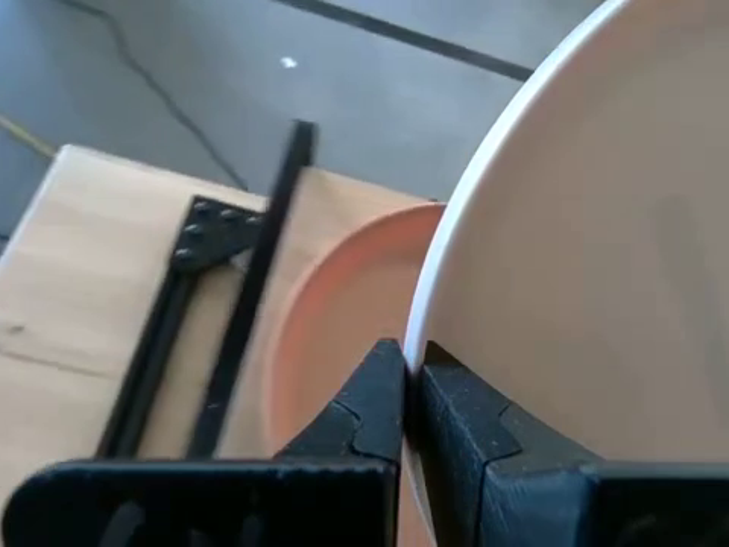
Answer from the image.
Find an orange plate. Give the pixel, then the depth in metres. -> column 333, row 304, 0.220 m
